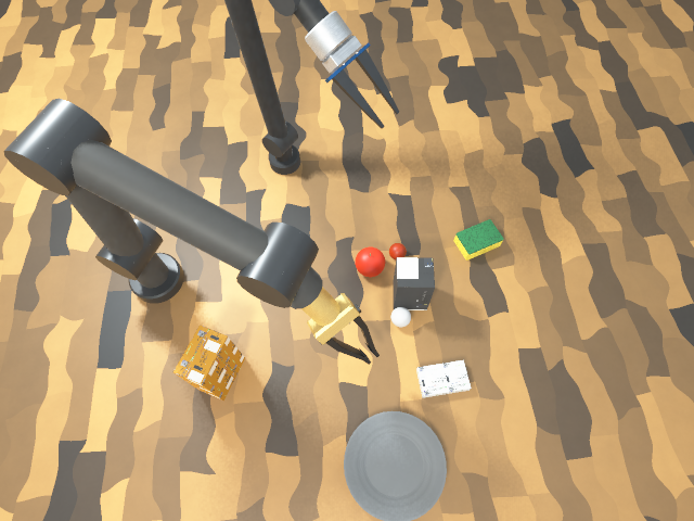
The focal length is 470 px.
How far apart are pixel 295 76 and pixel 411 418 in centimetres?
99.6

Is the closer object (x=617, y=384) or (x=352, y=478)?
(x=352, y=478)

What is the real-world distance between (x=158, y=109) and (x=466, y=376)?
3.552 ft

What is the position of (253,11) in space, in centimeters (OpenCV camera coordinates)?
(-17.1, -45.4, 86.1)

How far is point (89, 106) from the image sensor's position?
4.399 ft

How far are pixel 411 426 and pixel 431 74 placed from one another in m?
0.975

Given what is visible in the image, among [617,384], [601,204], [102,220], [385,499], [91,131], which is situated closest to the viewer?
[91,131]

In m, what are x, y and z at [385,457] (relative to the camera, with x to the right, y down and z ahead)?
(0.074, 0.377, 0.904)

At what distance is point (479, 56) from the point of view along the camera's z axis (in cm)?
139.2

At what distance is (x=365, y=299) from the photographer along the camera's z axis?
105.6 cm

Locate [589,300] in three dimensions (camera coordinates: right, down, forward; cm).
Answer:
(53.4, 8.7, 104.2)

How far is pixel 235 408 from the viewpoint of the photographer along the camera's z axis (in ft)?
3.136

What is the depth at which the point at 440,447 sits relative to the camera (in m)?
0.896

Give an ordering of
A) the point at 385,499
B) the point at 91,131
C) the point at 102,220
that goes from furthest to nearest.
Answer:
the point at 385,499
the point at 102,220
the point at 91,131

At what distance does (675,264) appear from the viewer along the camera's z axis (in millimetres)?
1075

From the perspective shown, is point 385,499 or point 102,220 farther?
point 385,499

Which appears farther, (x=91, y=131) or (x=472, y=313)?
(x=472, y=313)

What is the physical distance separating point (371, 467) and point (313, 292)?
1.318ft

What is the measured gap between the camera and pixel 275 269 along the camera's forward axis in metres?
0.651

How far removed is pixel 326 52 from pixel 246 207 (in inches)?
19.41

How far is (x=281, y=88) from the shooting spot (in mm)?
1355

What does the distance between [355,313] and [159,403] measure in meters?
0.480

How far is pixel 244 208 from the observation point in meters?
1.172
